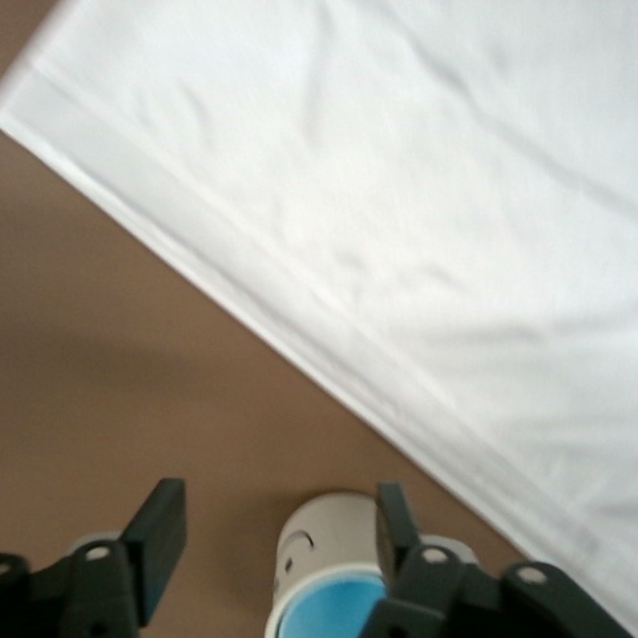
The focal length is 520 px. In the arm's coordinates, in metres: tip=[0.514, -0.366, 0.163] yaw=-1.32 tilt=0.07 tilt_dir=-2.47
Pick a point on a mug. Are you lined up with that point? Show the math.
Mug: at (317, 552)
Going straight down, the gripper lands at: (289, 383)
Gap right in the picture ~ 0.014 m
Gap up in the picture ~ -0.074 m
Picture right, in the arm's axes = (cos(yaw), sin(yaw)) = (cos(-1.32), sin(-1.32)) = (0.248, -0.969)
Picture up, in the arm's axes = (-sin(yaw), cos(yaw)) = (0.969, 0.248)
Move = gap right * picture right + gap up * picture up = 0.014 * (0.248, -0.969) + (-0.074) * (0.969, 0.248) = (-0.068, -0.032) m
Target = tip + move = (0.514, -0.366) + (-0.068, -0.032) = (0.446, -0.398) m
Length of the move = sqrt((-0.068)**2 + (-0.032)**2) = 0.075 m
Lined up (within 0.02 m)? 0.075 >= 0.02, so no
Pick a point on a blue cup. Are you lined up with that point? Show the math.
Blue cup: at (336, 614)
Going straight down, the gripper lands at: (289, 383)
Gap right in the picture ~ 0.023 m
Gap up in the picture ~ -0.092 m
Picture right, in the arm's axes = (cos(yaw), sin(yaw)) = (cos(-1.32), sin(-1.32)) = (0.248, -0.969)
Picture up, in the arm's axes = (-sin(yaw), cos(yaw)) = (0.969, 0.248)
Move = gap right * picture right + gap up * picture up = 0.023 * (0.248, -0.969) + (-0.092) * (0.969, 0.248) = (-0.083, -0.045) m
Target = tip + move = (0.514, -0.366) + (-0.083, -0.045) = (0.431, -0.411) m
Length of the move = sqrt((-0.083)**2 + (-0.045)**2) = 0.094 m
Lined up (within 0.02 m)? 0.094 >= 0.02, so no
